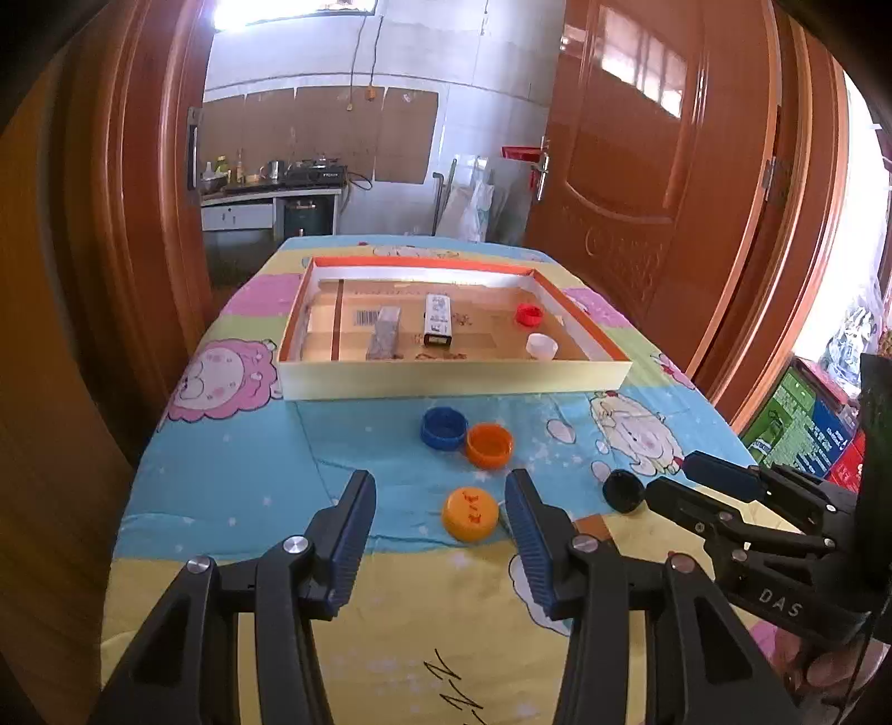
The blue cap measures 1.2 inches across.
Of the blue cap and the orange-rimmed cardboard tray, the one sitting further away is the orange-rimmed cardboard tray.
